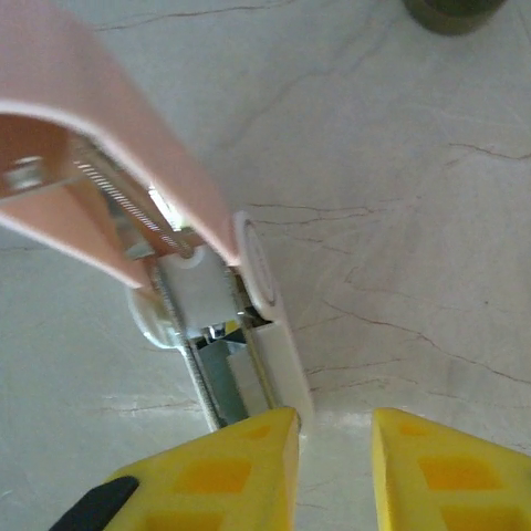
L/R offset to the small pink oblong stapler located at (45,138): Left by 3.6 centimeters
